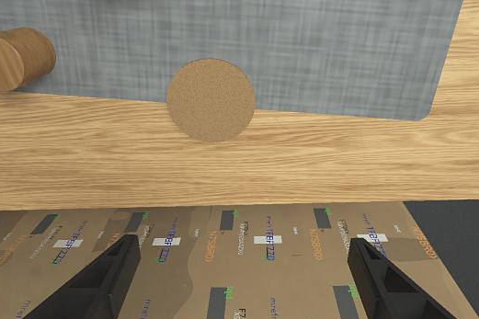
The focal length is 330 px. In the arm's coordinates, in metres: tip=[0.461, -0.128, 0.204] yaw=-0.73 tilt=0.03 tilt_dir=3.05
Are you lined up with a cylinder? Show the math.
Cylinder: pixel (10, 58)
Spot straight below the gripper: (250, 107)
Offset right in the picture: about -0.199 m
Offset up in the picture: about 0.056 m
Picture right, in the arm's axes = (cos(yaw), sin(yaw)) = (cos(-0.73), sin(-0.73)) = (0.745, -0.667)
Picture up, in the arm's axes = (-sin(yaw), cos(yaw)) = (0.667, 0.745)
Move = offset right * picture right + offset up * picture up = -0.199 * (0.745, -0.667) + 0.056 * (0.667, 0.745) = (-0.111, 0.174) m
Goal = tip + move = (0.461, -0.128) + (-0.111, 0.174) = (0.350, 0.046) m
Distance to move = sqrt((-0.111)^2 + 0.174^2) = 0.206 m
Lined up (within 0.02 m)? 0.206 >= 0.02, so no
